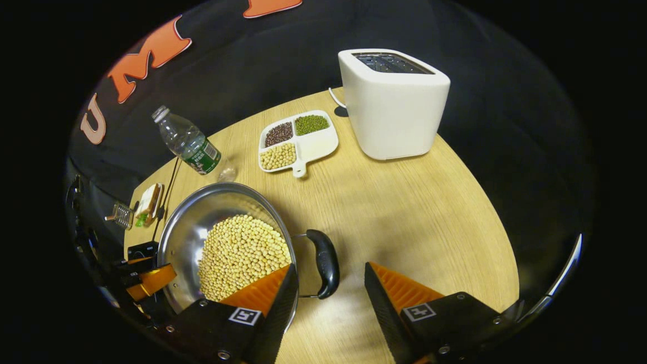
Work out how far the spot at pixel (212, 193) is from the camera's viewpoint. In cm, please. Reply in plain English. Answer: I'd estimate 23.1 cm.
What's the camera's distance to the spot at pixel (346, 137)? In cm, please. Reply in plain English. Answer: Its depth is about 31.3 cm.
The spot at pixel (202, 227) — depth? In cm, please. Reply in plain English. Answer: I'd say 25.1 cm.
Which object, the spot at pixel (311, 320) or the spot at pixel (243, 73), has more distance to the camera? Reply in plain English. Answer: It would be the spot at pixel (243, 73).
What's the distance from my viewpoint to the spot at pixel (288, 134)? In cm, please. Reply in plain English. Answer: About 33.9 cm.
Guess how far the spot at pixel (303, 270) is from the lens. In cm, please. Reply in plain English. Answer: Somewhere near 19.7 cm.
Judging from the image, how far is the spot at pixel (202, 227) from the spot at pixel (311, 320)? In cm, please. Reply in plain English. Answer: I get 24.3 cm.
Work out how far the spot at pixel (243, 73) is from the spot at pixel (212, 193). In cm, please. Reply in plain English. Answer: Best guess: 38.3 cm.
